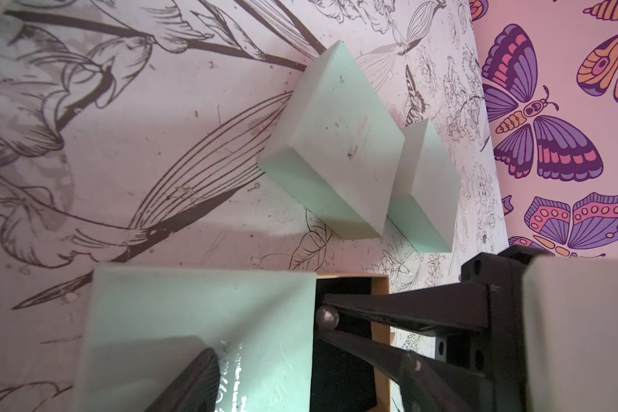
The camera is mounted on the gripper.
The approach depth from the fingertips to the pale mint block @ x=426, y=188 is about 15.5 cm.
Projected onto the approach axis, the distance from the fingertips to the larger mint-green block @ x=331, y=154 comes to 8.8 cm.
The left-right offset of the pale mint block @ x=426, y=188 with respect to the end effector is 10.6 cm right.
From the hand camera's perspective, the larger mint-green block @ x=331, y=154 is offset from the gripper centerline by 5.4 cm up.
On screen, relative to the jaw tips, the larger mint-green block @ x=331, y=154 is higher.
